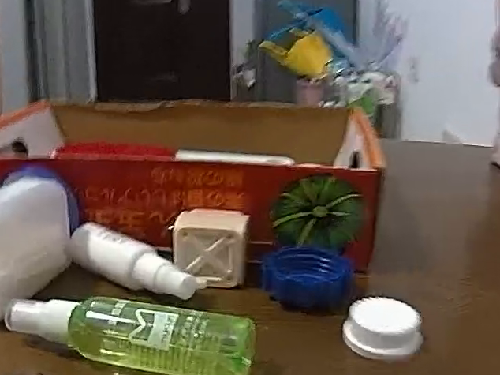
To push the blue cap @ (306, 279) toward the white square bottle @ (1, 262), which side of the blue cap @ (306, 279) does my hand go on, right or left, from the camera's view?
right
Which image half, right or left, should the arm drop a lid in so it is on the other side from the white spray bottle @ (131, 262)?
right
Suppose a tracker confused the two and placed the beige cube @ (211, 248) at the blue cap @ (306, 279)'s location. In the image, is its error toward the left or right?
right
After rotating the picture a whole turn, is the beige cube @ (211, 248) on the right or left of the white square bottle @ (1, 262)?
right
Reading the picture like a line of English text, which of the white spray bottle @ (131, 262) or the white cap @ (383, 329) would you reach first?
the white spray bottle
